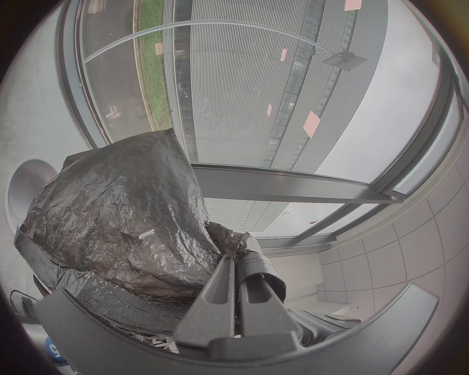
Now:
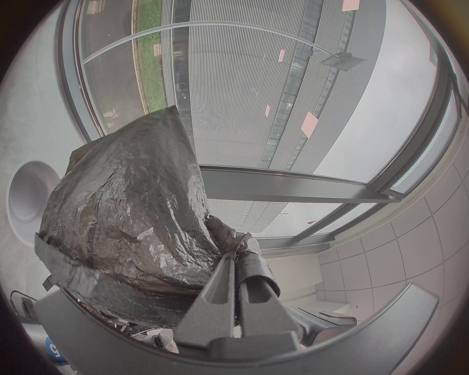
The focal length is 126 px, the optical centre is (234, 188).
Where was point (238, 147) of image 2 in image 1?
[240, 146]
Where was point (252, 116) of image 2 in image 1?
[254, 115]
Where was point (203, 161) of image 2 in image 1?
[206, 159]
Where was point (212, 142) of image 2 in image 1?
[213, 141]
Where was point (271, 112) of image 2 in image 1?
[273, 111]
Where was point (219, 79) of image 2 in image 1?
[221, 78]
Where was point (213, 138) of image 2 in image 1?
[215, 137]
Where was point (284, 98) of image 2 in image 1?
[286, 98]
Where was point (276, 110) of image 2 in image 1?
[278, 110]
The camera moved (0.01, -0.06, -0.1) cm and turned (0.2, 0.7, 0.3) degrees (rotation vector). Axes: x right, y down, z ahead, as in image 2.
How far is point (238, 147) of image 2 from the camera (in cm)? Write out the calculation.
Same point in image 1: (240, 146)
Lens distortion: small
With the camera's turn undone = (240, 146) rotated by (-0.2, -0.7, -0.3) degrees = (238, 146)
Shift in y = 146 - 147 = -1 px, too small to triangulate
Depth ≈ 57.4 cm
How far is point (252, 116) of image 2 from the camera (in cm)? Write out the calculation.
Same point in image 1: (254, 115)
Lens distortion: too large to triangulate
Depth ≈ 45.5 cm
